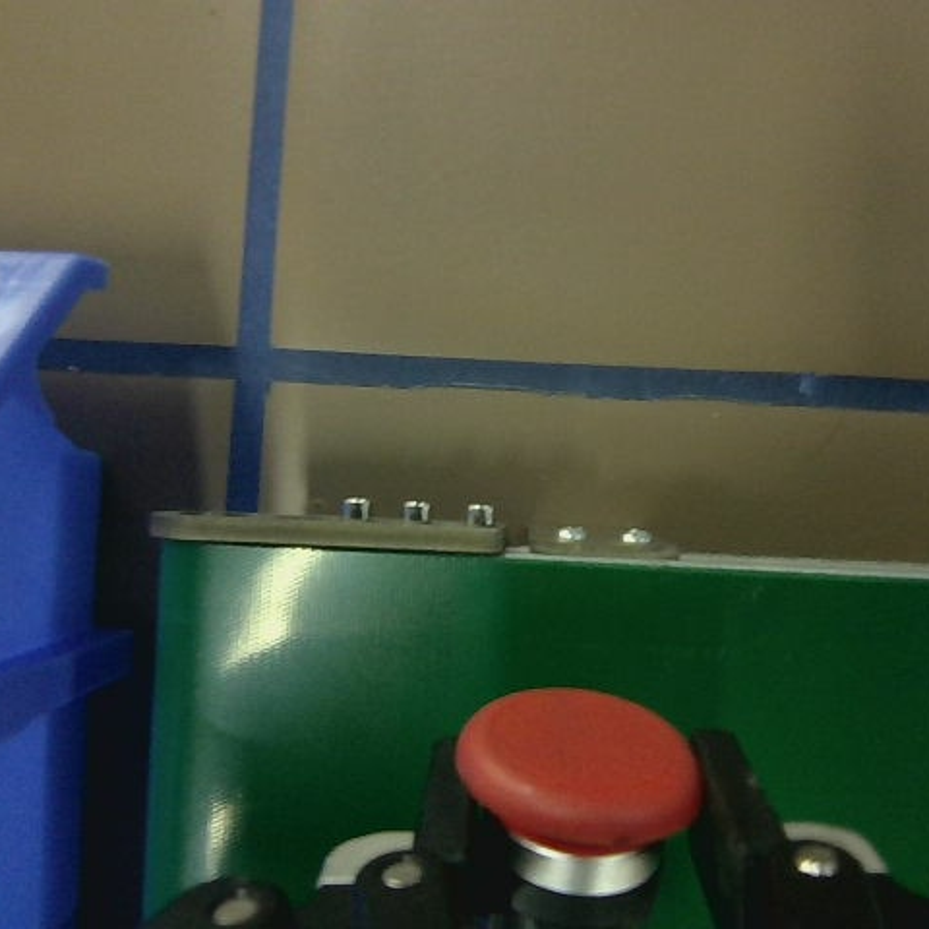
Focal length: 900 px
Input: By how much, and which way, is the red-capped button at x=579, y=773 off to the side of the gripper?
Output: 2mm left.
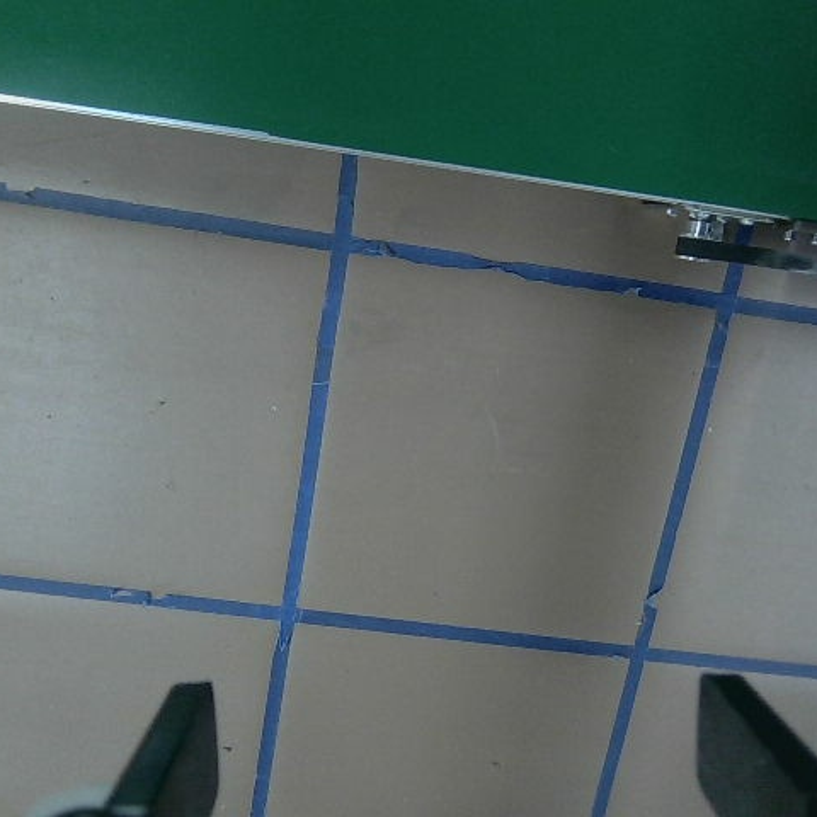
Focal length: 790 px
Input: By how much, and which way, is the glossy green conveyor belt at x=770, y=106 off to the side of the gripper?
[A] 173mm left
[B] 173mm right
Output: B
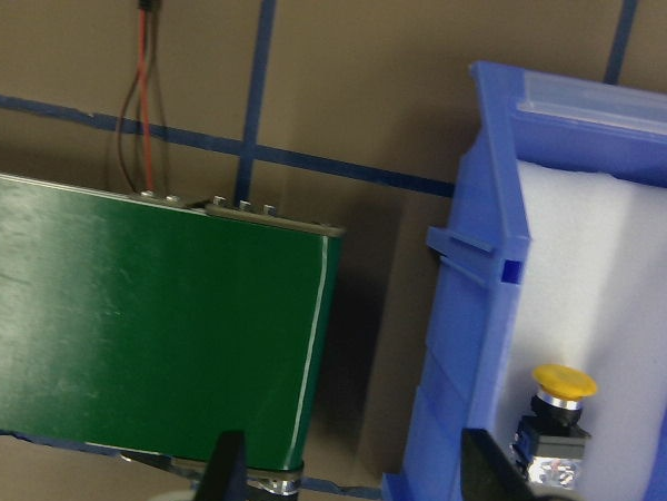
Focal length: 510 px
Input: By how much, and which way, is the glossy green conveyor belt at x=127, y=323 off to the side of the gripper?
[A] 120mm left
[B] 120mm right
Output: A
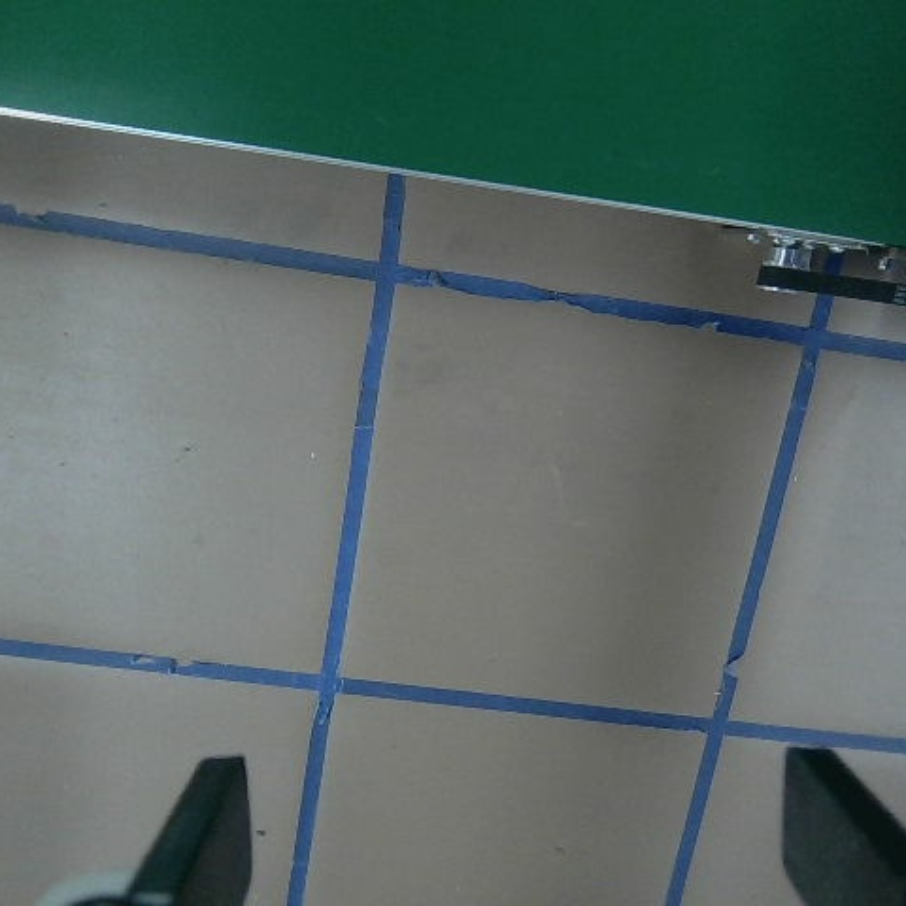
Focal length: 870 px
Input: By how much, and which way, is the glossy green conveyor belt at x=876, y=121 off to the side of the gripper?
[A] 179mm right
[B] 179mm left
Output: A
